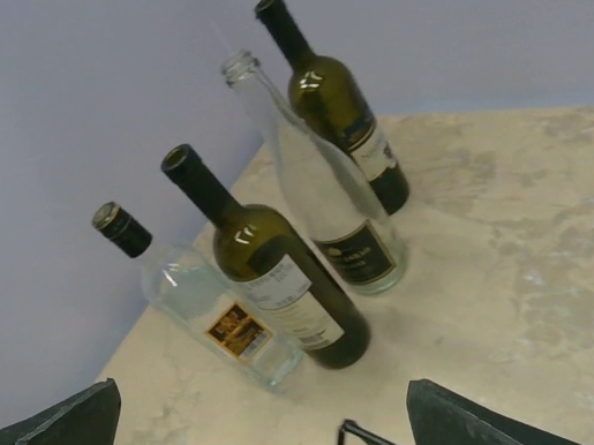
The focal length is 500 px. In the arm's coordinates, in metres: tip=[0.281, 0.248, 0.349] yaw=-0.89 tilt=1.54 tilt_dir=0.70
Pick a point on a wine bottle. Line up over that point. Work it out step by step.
Wine bottle: pixel (345, 123)
Going straight down, the gripper lands: below the image
Gap right in the image ≈ 0.003 m
Gap up in the image ≈ 0.413 m
Image right, in the arm's axes = (cos(yaw), sin(yaw)) = (cos(-0.89), sin(-0.89)) = (0.629, -0.777)
Image up, in the arm's axes = (-sin(yaw), cos(yaw)) = (0.777, 0.629)
Move = gap right × image right + gap up × image up = 0.003 × (0.629, -0.777) + 0.413 × (0.777, 0.629) = (0.323, 0.257) m
New position = tip + move = (0.281, 0.248) + (0.323, 0.257) = (0.604, 0.505) m
Length of the move = √(0.323² + 0.257²) = 0.413 m
Lined up already (within 0.02 m)? 0.413 ≥ 0.02, so no
